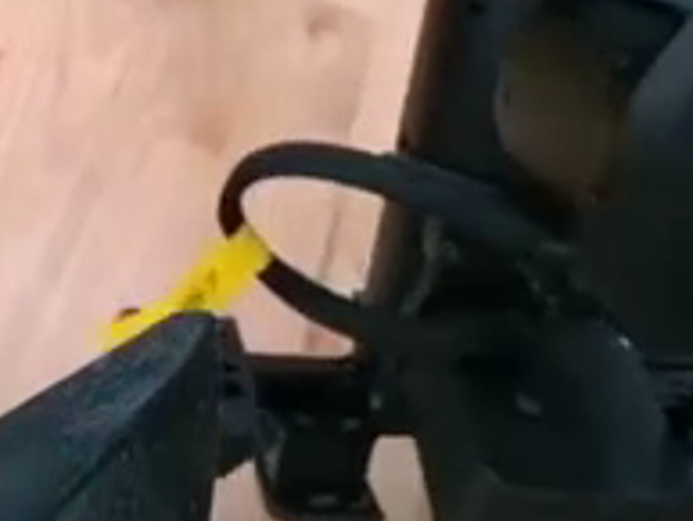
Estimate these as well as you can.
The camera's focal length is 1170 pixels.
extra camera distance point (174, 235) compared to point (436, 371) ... 164 millimeters
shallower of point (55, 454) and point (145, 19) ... Point (55, 454)
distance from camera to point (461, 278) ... 264 millimeters
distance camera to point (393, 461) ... 386 millimeters
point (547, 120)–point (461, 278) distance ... 63 millimeters
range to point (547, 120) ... 209 millimeters
